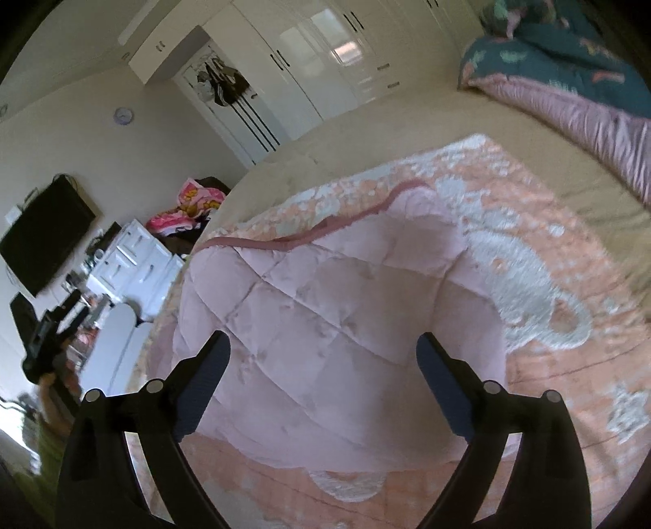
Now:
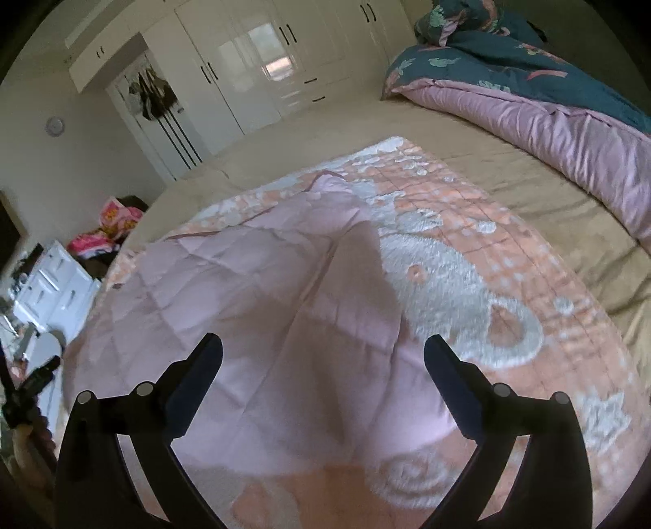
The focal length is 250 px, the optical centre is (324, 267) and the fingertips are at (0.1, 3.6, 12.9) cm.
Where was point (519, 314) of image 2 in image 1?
[575, 308]
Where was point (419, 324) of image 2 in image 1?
[499, 307]
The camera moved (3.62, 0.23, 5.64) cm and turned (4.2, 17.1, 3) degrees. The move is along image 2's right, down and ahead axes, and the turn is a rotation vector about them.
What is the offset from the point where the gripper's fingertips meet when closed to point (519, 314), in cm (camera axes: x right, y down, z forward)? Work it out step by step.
Same point in image 1: (575, 308)
Lens distortion: too large to triangulate
Estimated depth ≈ 17.2 cm
Right of the camera ≈ 17.7 cm
Down from the camera ≈ 4.2 cm
Offset = (right, down, depth) - fingertips = (17.7, 4.2, 17.2) - (0.1, 3.6, 12.9) = (17.6, 0.6, 4.3) cm
Between the fingers? no
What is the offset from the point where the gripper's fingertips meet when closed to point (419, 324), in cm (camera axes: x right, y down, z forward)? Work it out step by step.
Same point in image 1: (499, 307)
Lens distortion: too large to triangulate
Estimated depth ≈ 21.2 cm
Right of the camera ≈ 8.7 cm
Down from the camera ≈ 5.1 cm
Offset = (right, down, depth) - fingertips = (8.7, 5.1, 21.2) - (0.1, 3.6, 12.9) = (8.6, 1.5, 8.3) cm
Between the fingers? no
